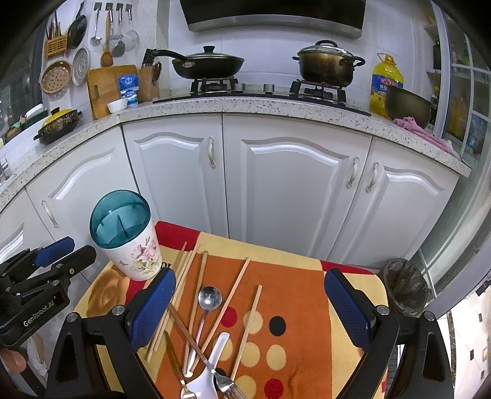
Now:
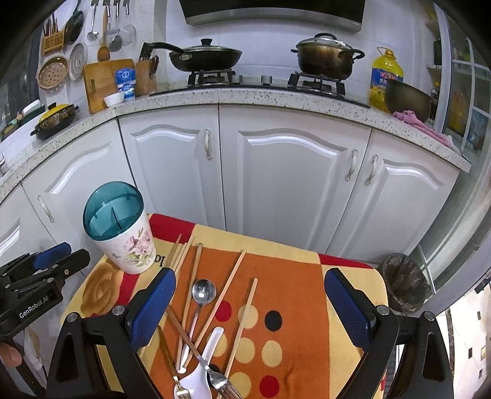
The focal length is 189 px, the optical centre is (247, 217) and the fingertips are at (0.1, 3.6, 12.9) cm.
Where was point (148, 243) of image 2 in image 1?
[154, 251]
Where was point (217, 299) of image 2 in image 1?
[223, 305]
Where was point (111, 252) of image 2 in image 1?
[118, 260]
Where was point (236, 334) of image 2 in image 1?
[241, 339]
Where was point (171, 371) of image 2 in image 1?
[178, 375]
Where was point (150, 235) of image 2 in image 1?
[156, 243]
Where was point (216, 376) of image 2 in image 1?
[222, 379]
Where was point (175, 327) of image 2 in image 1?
[181, 332]
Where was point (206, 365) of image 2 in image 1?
[212, 368]
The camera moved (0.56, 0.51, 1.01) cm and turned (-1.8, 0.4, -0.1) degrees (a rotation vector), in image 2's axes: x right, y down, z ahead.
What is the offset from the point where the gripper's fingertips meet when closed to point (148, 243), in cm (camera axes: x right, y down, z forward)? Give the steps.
Same point in image 1: (154, 251)
Lens distortion: too large to triangulate
Depth ≈ 29.9 cm
Right of the camera ≈ -17.5 cm
Down from the camera ≈ 4.5 cm
From the fingertips = (right, down, depth) - fingertips = (-17.5, 4.5, 29.9) - (0.1, 3.6, 12.9) = (-17.6, 0.9, 17.0) cm
Would the fingertips close on that exact spot? no
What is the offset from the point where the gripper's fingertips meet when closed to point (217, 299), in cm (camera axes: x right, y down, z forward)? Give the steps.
Same point in image 1: (223, 305)
Lens distortion: small
With the camera's turn undone = (223, 305) rotated by (1.8, -0.4, 0.1) degrees = (222, 298)
Shift in x = 222 - 217 = 5 px, too small to triangulate
Depth ≈ 28.1 cm
Right of the camera ≈ -4.8 cm
Down from the camera ≈ 13.1 cm
From the fingertips = (right, down, depth) - fingertips = (-4.8, 13.1, 28.1) - (0.1, 3.6, 12.9) = (-4.9, 9.5, 15.2) cm
Would the fingertips close on that exact spot? no
